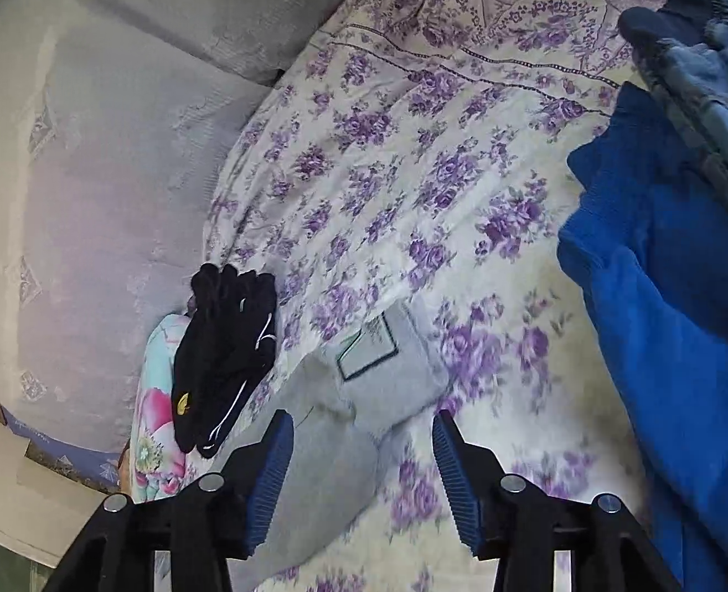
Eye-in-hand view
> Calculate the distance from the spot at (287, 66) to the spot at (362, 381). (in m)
The distance is about 0.548 m.
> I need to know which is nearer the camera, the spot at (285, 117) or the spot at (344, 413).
I'd say the spot at (344, 413).
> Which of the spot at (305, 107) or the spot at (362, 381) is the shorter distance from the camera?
The spot at (362, 381) is nearer.
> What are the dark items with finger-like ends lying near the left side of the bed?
Black gloves
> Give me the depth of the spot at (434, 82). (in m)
0.342 m or so.
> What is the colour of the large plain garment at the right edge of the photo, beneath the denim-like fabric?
Bright blue
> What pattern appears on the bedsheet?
The bedsheet bears a pattern of purple flowers on a pale background.
